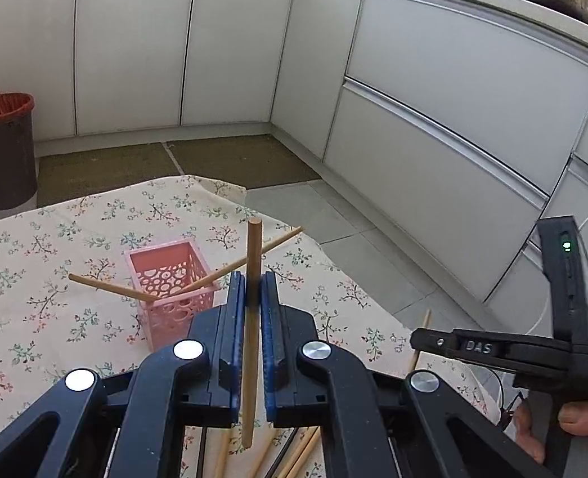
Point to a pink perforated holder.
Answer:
[174,289]

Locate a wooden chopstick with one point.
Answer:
[254, 258]

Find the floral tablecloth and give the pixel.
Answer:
(2,336)

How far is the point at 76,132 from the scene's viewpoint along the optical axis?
100.6 cm

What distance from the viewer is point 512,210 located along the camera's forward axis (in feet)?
2.225

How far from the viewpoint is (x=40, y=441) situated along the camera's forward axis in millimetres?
45

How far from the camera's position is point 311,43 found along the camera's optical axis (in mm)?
1097

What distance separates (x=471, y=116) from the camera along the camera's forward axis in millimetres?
711

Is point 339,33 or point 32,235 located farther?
point 339,33

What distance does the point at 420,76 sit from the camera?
2.615 ft

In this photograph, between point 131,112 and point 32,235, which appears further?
point 131,112

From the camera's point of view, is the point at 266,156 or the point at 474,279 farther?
the point at 266,156

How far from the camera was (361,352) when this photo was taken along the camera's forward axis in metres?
0.416

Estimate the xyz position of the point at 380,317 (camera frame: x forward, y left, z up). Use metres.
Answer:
(0.467, -0.122, -0.110)

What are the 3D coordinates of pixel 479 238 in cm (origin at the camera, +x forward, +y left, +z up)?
(77.5, -46.0, -1.0)

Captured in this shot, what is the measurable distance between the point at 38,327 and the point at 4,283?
0.096m

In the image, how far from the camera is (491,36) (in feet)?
1.954

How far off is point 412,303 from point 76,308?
780 mm

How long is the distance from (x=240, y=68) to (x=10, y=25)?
34.23 inches

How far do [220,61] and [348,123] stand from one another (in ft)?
1.744
